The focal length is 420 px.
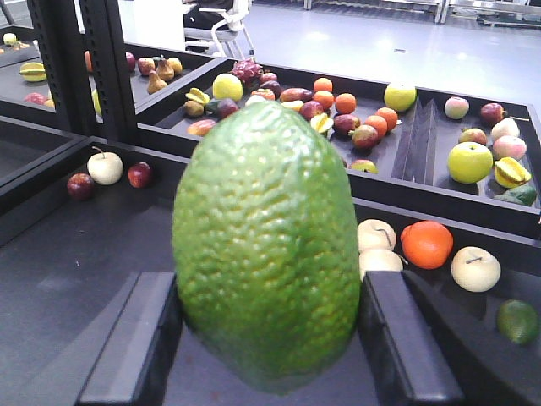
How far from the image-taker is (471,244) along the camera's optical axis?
877 mm

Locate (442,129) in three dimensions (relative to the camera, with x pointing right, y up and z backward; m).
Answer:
(0.594, 0.201, -1.433)

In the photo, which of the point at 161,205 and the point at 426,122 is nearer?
the point at 161,205

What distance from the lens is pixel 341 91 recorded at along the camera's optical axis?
1664mm

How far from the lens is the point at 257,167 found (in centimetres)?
11.1

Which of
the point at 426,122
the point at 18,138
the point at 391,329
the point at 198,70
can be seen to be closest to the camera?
the point at 391,329

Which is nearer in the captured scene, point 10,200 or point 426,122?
point 10,200

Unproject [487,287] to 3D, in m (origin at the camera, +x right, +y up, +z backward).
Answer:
(0.408, -0.185, -0.783)

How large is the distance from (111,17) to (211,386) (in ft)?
2.80

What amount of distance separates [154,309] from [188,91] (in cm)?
150.0

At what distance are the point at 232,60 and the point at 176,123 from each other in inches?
20.97

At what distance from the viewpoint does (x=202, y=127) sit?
1.25m

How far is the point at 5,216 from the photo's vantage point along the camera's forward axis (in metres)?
0.89

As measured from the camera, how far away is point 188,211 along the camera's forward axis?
0.12m

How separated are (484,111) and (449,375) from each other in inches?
61.97

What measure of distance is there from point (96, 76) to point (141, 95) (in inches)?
21.51

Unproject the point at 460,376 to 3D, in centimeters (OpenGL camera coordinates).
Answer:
(3.6, -3.6, -7.9)

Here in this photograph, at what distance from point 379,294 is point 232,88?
1.41 meters

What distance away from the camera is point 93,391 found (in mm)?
73

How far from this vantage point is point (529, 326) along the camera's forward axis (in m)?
0.68

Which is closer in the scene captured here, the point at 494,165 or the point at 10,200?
the point at 10,200

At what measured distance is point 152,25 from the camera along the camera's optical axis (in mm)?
2887

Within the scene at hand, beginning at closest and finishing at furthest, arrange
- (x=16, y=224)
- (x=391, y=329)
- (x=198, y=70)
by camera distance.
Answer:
(x=391, y=329)
(x=16, y=224)
(x=198, y=70)
